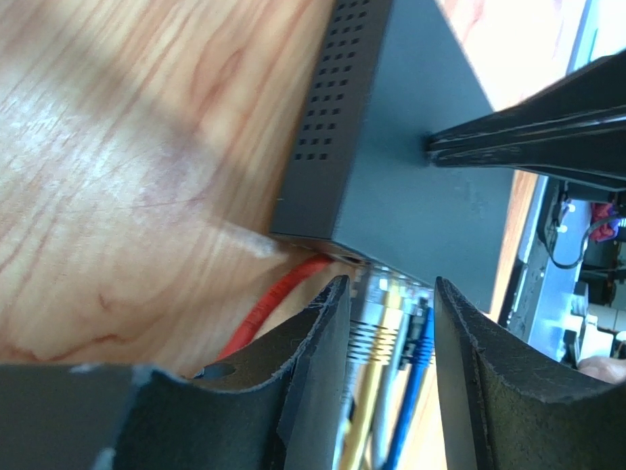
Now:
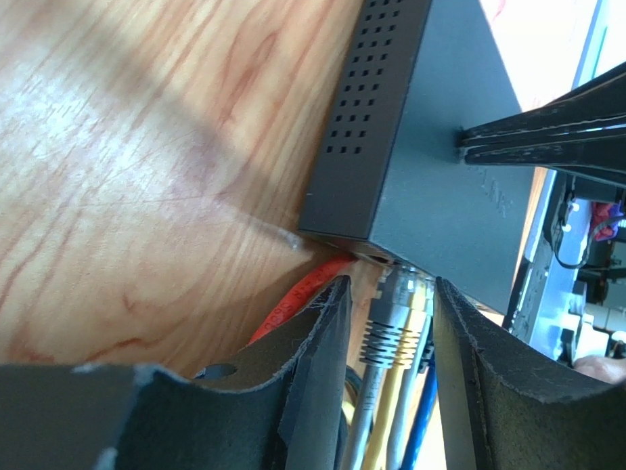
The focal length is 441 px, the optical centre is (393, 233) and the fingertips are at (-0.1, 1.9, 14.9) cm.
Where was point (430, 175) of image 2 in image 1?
[398, 179]
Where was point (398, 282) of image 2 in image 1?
[371, 281]
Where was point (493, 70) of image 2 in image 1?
[461, 77]
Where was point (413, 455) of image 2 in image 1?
[397, 450]
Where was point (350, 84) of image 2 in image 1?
[317, 95]
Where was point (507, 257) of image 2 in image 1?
[487, 257]
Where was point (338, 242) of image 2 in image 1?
[310, 244]
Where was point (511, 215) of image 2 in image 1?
[490, 215]
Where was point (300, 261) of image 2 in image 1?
[275, 262]
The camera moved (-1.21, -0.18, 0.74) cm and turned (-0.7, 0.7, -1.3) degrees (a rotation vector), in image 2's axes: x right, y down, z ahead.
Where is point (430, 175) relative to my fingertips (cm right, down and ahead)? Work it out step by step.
In image 1: (398, 179)
Lens distortion: small
Without the rotation = (398, 179) rotated by (0.7, -0.7, 1.3) degrees = (394, 174)
Disparity in x = 394 - 430 = -36 px
Pixels from centre = 394 - 393 = 1 px
Depth = (focal length · move right - pixels from centre · move ahead) / disparity = (441 · (-1.21) - 1 · 0.74) / (-36) = (-533.61 - 0.74) / (-36) = -534.35 / (-36) = 14.8 cm
Right of the camera = (x - centre x) · depth / focal length = (430 - 393) · 14.8 / 441 = 1.2 cm
Down from the camera = (y - centre y) · depth / focal length = (175 - 233) · 14.8 / 441 = -1.9 cm
From the fingertips = (right, down, depth) - fingertips = (1.2, -1.9, 14.8) - (-0.1, 1.9, 14.9) = (1.3, -3.8, -0.1) cm
Between the fingers? no
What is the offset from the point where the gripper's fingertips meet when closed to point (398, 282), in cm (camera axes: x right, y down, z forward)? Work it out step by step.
In image 1: (371, 281)
Lens distortion: small
Without the rotation = (371, 281) rotated by (0.7, -0.7, 1.3) degrees = (365, 275)
Disparity in x = 365 - 398 = -33 px
Pixels from centre = 365 - 393 = -28 px
Depth = (focal length · move right - pixels from centre · move ahead) / disparity = (441 · (-1.21) - (-28) · 0.74) / (-33) = (-533.61 - (-20.72)) / (-33) = -512.89 / (-33) = 15.5 cm
Right of the camera = (x - centre x) · depth / focal length = (398 - 393) · 15.5 / 441 = 0.2 cm
Down from the camera = (y - centre y) · depth / focal length = (282 - 233) · 15.5 / 441 = 1.7 cm
From the fingertips = (right, down, depth) - fingertips = (0.2, 1.7, 15.5) - (-0.1, 1.9, 14.9) = (0.3, -0.2, 0.6) cm
Between the fingers? maybe
